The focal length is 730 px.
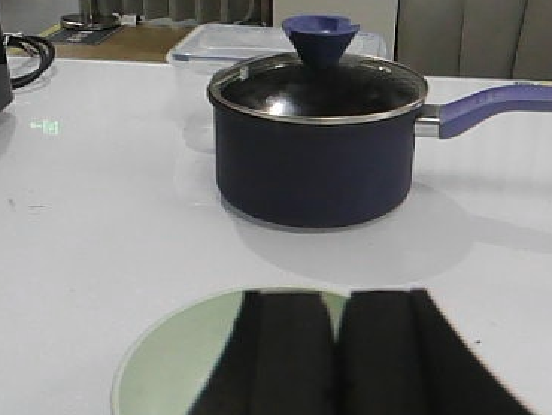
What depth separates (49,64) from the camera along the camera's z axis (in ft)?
2.993

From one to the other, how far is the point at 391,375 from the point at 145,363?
26.8 cm

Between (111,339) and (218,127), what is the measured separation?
0.189 meters

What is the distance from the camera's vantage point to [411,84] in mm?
569

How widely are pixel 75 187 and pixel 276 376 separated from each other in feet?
1.788

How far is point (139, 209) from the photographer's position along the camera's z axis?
1.897 ft

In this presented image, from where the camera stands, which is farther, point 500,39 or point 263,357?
point 500,39

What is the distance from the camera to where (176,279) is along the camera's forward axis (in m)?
0.491

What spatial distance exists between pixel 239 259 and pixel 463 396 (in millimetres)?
428

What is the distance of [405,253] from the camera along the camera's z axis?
521mm

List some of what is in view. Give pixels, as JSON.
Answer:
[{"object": "green bowl", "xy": [185, 396]}]

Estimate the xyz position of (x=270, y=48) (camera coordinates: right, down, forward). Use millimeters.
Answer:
(-5, -155, 711)

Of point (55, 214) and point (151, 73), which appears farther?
point (151, 73)

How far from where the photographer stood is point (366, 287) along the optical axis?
0.494m

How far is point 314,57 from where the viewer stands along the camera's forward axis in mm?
560

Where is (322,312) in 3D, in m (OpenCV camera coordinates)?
(0.007, 0.015, 0.109)

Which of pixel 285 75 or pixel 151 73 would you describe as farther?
pixel 151 73

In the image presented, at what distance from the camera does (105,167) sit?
646mm
